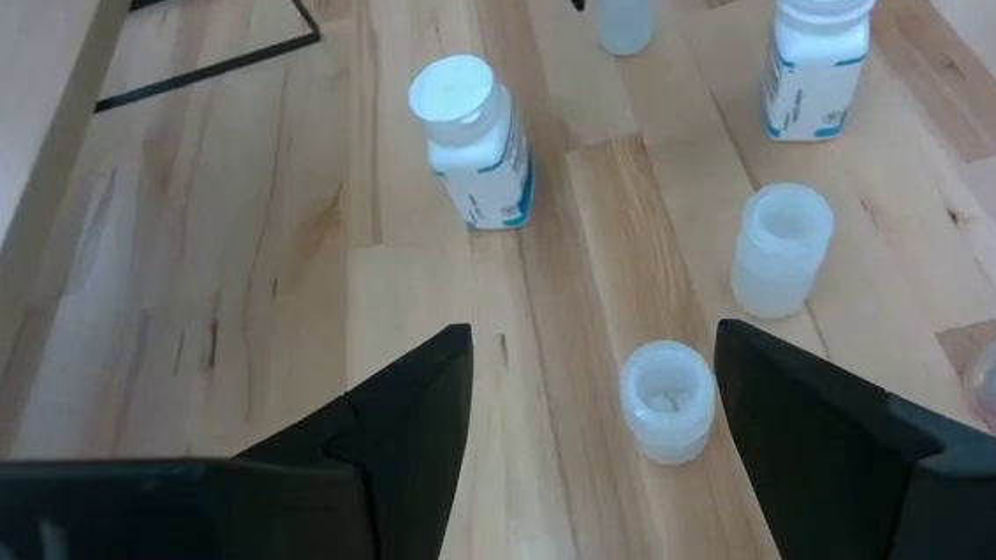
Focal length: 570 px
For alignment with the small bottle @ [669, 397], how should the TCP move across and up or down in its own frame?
right 3.2 cm / down 5.5 cm

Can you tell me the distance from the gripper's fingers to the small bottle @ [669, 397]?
9.1 cm

